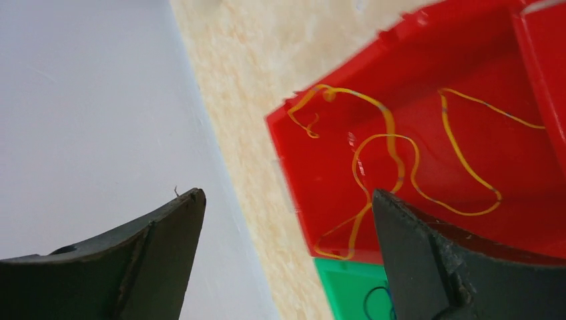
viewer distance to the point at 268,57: 333 millimeters
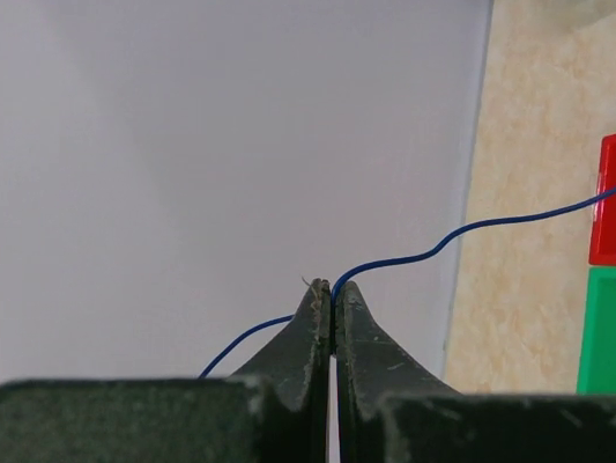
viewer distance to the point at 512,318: 600 millimeters
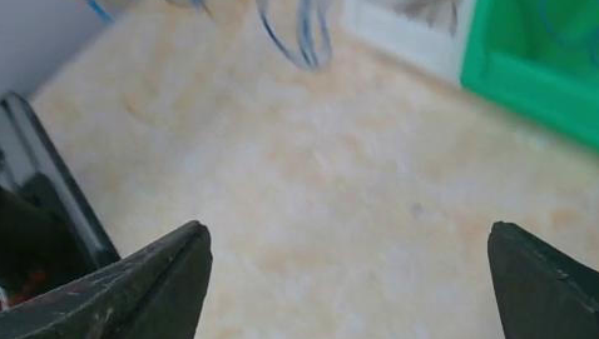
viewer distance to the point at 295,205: 382 millimeters
